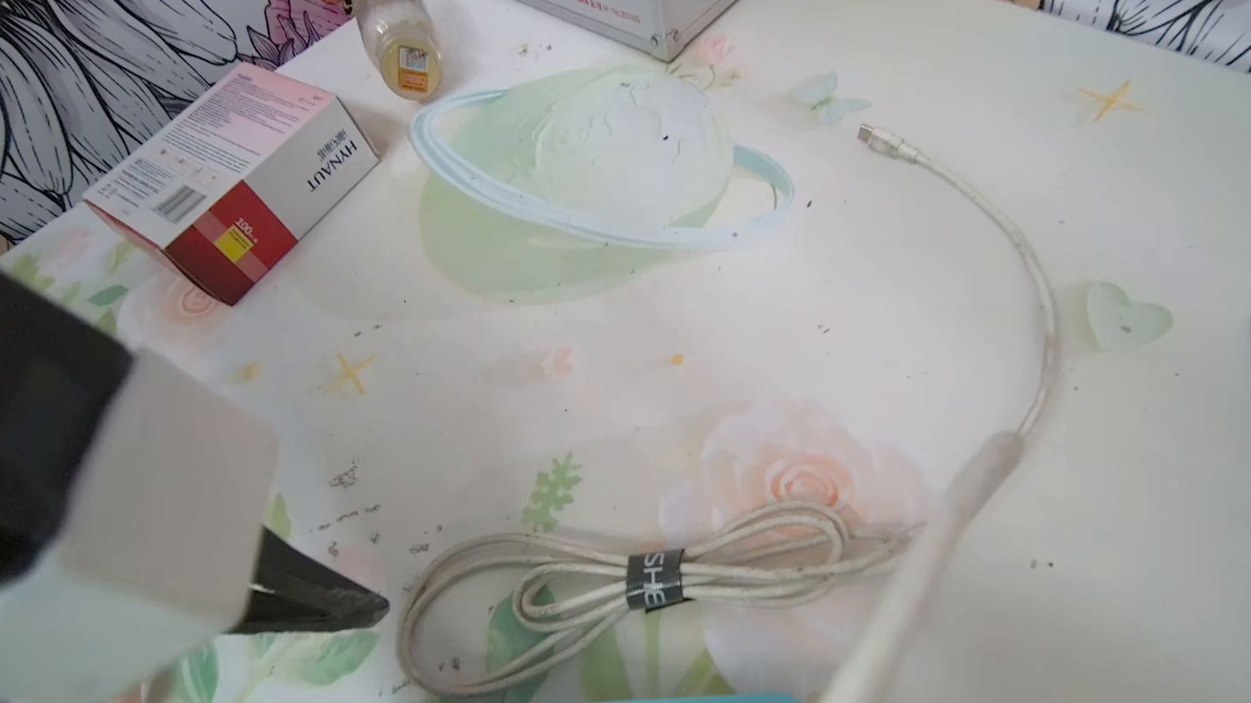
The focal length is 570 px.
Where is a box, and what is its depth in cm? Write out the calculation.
Position in the image: (261, 155)
Edge pixels: (157, 250), (320, 89)
Span in pixels = √((320 − 157)² + (250 − 89)²) = 229 px
Physical span ≈ 12.8 cm
Depth = focal length × physical span ÷ span in pixels = 570 × 12.8 ÷ 229 = 31.9 cm
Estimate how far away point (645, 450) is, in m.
0.257
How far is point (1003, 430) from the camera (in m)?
0.235
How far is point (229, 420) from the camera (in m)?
0.079
